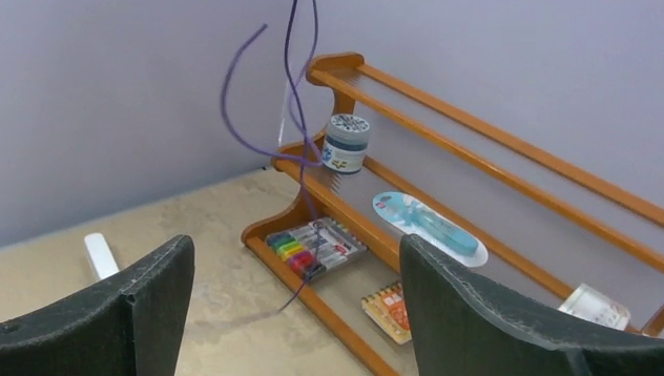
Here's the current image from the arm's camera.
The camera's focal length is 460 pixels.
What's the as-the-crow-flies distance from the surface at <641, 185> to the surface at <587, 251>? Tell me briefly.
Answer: About 0.095 m apart.
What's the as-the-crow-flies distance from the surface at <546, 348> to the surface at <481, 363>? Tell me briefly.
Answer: About 0.024 m apart.
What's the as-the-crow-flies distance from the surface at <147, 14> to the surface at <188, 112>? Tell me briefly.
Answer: About 0.186 m apart.
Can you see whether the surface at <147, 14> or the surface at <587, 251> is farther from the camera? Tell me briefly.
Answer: The surface at <147, 14> is further away.
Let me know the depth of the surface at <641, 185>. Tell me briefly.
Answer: Looks like 0.531 m.
